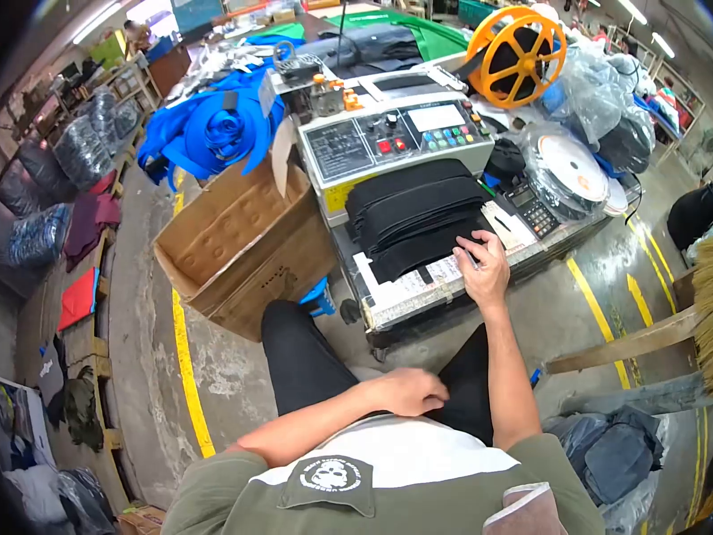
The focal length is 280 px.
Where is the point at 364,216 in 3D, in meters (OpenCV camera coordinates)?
(0.014, -0.091, 0.491)

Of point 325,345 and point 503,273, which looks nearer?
point 503,273

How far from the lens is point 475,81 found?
611mm

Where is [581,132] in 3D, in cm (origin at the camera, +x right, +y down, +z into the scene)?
(68.3, -42.5, 55.0)

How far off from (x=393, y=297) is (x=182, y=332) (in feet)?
4.165

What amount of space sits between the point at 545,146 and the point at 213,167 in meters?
0.955

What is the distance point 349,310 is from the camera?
2.122 ft

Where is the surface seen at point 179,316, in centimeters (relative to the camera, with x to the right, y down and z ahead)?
(-96.6, 25.5, 124.8)

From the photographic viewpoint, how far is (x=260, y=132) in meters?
0.649

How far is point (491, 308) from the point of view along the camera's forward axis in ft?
1.472

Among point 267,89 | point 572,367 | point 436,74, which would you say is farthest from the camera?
point 572,367

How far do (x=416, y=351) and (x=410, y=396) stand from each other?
2.465ft

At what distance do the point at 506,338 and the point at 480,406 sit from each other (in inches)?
9.73

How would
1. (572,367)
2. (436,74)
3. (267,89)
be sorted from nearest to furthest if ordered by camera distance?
1. (267,89)
2. (436,74)
3. (572,367)

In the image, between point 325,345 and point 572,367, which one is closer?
point 325,345

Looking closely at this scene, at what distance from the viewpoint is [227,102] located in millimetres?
601

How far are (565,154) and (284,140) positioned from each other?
761 mm

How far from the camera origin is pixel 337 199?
1.664 ft

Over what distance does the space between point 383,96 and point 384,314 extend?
0.462 m

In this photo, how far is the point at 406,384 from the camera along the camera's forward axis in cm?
40.0

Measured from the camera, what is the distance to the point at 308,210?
0.666 meters

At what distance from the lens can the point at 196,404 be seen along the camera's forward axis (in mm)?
1055
